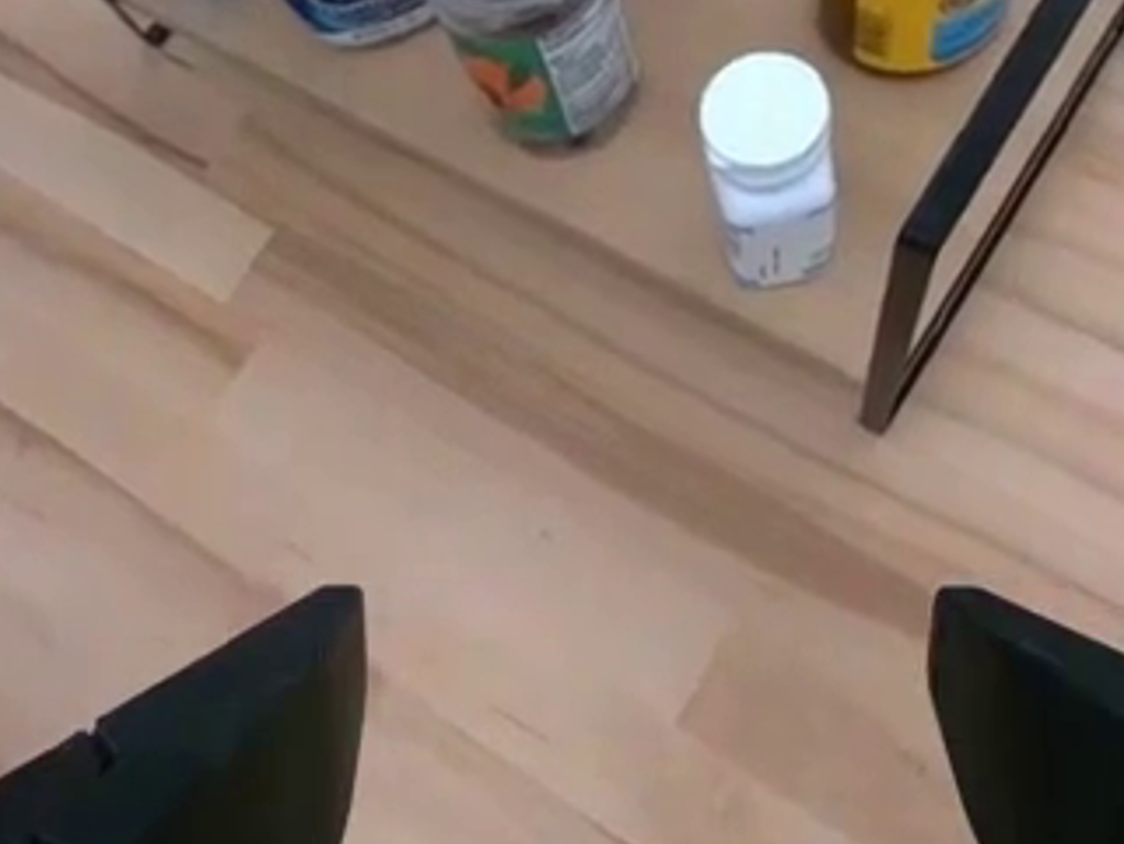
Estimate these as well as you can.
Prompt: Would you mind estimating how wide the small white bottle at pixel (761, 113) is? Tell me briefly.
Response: I'd estimate 3.6 cm.

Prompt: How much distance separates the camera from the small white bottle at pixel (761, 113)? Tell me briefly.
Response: About 34.5 cm from the camera.

